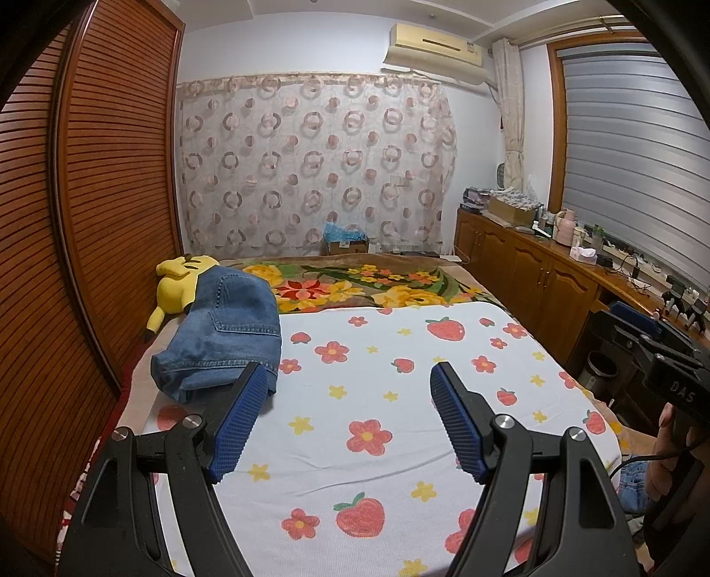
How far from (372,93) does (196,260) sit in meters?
1.65

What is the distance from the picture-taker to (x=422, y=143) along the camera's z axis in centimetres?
178.3

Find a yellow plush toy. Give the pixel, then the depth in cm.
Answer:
(180,280), 85.1 cm

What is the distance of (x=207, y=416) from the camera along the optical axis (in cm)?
7.7

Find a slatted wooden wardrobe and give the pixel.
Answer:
(89, 222)

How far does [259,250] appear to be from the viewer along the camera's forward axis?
2.00 m

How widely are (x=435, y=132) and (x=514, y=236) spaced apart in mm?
1001

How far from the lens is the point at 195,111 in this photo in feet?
4.71

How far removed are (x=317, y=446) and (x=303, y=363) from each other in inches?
5.60

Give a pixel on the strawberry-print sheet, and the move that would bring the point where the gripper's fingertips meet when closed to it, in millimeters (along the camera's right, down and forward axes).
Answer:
(377,426), offset (35, 113, 167)

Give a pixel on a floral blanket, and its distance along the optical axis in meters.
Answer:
(364,289), 1.127 meters

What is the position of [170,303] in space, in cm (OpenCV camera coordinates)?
(-62.8, 1.3, 83.0)

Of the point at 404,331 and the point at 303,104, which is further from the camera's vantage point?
the point at 303,104

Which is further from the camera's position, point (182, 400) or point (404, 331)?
point (404, 331)

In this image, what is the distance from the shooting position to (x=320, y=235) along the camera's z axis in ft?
6.61

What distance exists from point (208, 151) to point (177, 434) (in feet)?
7.00

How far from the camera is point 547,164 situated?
4.641 feet

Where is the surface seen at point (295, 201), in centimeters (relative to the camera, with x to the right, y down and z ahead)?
(-37.9, -71.1, 188.3)

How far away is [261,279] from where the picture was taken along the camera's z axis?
17.63 inches

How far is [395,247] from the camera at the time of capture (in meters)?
2.12

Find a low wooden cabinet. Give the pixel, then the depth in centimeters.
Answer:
[542,284], 125.7 centimeters

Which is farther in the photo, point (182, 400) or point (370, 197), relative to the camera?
point (370, 197)
